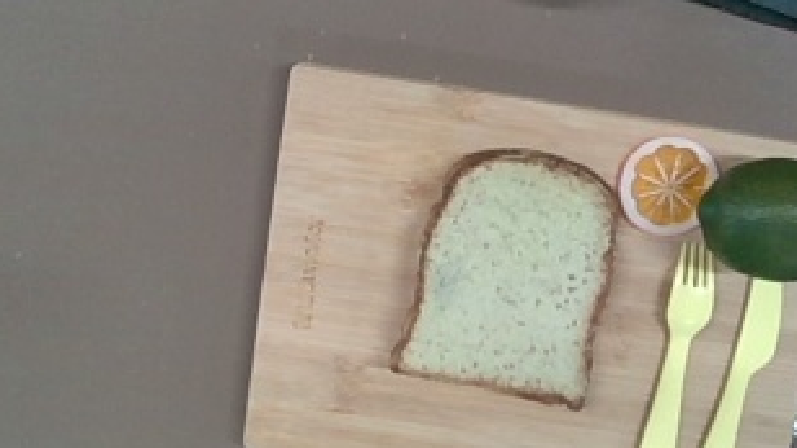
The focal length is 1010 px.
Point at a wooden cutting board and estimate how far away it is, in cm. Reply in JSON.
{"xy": [340, 280], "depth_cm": 58.4}
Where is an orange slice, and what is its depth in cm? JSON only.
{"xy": [666, 185], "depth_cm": 56.5}
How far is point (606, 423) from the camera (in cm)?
59.9
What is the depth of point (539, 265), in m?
0.58
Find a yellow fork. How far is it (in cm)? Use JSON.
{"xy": [679, 366], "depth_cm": 58.7}
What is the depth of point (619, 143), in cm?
56.6
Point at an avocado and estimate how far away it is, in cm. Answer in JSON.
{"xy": [787, 218], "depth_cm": 51.2}
